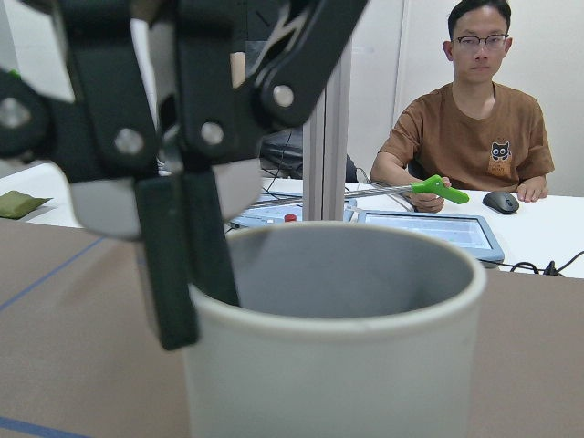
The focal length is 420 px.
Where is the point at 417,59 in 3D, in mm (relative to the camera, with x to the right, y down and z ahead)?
(677, -860, 2298)

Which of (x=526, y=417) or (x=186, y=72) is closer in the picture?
(x=186, y=72)

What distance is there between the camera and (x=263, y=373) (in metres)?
0.093

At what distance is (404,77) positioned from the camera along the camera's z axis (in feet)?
7.687

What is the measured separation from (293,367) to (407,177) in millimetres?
1219

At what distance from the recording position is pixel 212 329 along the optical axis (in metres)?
0.100

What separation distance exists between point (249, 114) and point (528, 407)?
1.409 feet

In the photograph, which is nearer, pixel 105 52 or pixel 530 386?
pixel 105 52

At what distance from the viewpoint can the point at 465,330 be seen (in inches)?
4.04

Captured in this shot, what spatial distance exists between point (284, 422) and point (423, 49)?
2.480 m

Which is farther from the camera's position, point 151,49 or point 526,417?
point 526,417

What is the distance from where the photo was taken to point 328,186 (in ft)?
2.041

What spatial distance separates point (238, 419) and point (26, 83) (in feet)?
0.296

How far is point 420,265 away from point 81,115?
11.5 centimetres

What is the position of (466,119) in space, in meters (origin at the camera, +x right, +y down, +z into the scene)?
(0.571, -0.324, 1.388)

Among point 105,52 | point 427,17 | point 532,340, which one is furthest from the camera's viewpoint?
point 427,17

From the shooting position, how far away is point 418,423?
0.098m

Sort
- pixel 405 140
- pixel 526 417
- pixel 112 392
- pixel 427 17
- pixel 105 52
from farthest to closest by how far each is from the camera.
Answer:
pixel 427 17 → pixel 405 140 → pixel 112 392 → pixel 526 417 → pixel 105 52

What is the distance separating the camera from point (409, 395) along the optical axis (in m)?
0.095

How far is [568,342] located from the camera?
0.492 meters

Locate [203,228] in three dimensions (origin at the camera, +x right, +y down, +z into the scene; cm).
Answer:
(-2.4, 0.3, 11.2)

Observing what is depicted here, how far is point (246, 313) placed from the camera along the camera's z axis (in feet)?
0.310

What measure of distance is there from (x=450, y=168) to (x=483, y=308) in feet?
3.147
